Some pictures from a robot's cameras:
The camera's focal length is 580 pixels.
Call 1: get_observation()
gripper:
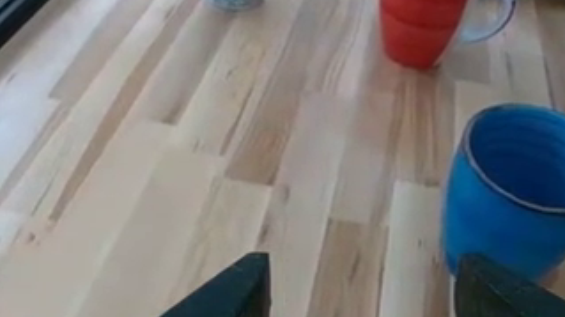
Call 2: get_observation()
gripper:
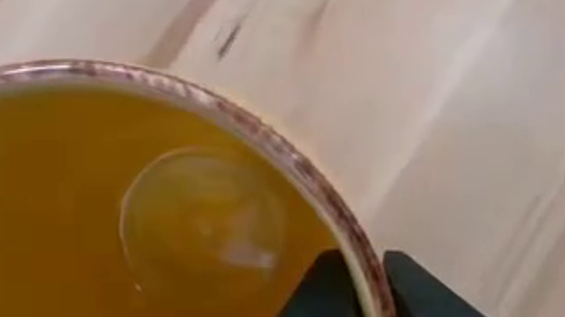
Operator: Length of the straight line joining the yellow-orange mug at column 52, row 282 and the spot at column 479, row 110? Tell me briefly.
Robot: I'd say 14.9 centimeters.
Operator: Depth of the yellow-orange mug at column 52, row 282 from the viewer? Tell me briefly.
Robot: About 13.1 centimeters from the camera.
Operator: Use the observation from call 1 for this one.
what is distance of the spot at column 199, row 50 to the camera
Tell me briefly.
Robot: That's 54.3 centimeters.
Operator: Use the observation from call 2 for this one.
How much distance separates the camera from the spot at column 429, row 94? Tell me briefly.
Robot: Close to 20.3 centimeters.
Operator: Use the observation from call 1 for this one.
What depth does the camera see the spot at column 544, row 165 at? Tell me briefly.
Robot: The spot at column 544, row 165 sits about 35.0 centimeters away.
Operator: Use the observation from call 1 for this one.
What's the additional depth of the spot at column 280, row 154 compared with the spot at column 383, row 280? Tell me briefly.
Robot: 8.0 centimeters, approximately.
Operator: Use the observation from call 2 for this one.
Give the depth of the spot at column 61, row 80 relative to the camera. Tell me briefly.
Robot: That's 8.2 centimeters.
